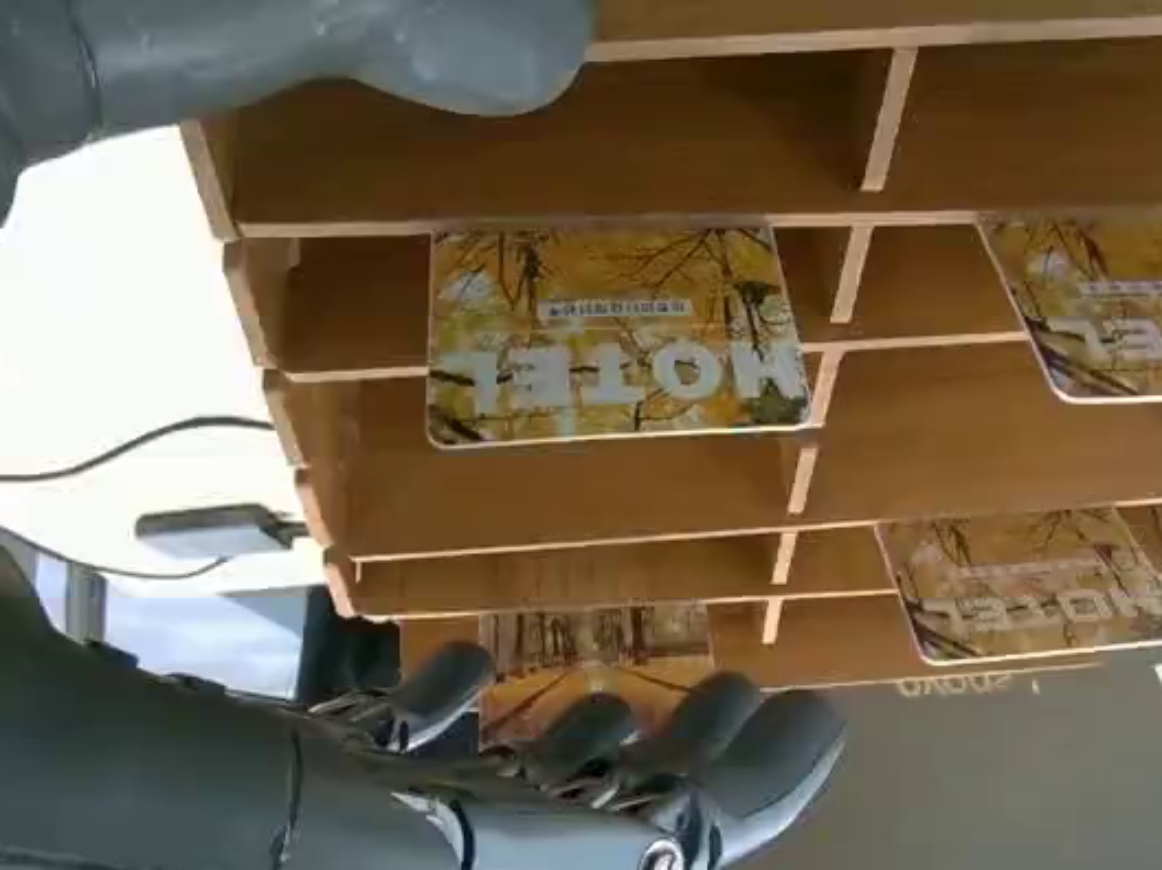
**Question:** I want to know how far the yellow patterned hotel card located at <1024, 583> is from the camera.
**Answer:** approx. 0.196 meters

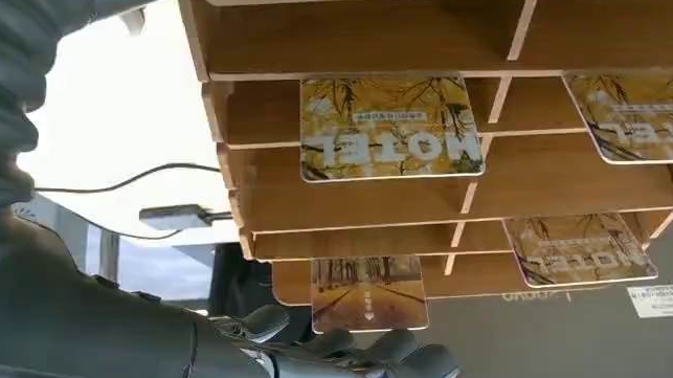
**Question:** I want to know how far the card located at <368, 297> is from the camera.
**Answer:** approx. 0.219 meters

